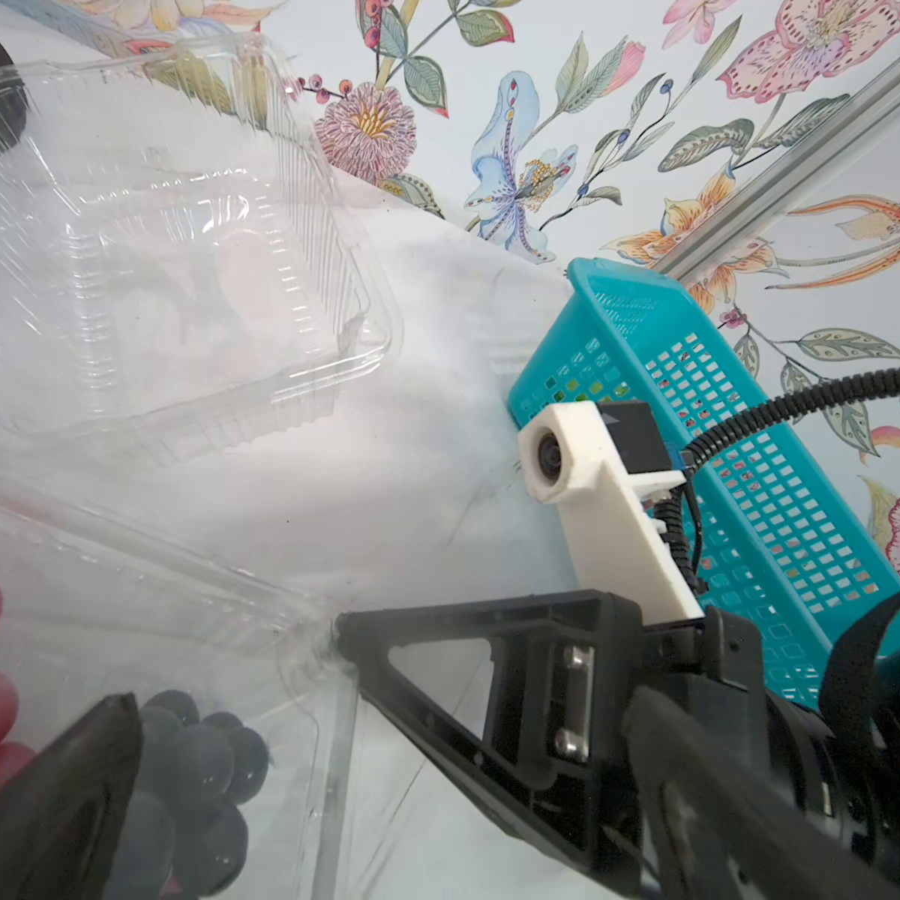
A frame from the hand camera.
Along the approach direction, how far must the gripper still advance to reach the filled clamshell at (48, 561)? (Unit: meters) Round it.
0.07 meters
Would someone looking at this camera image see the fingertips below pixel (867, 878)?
no
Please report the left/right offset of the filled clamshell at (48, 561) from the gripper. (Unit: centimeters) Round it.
left by 11 centimeters
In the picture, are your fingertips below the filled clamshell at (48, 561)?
yes
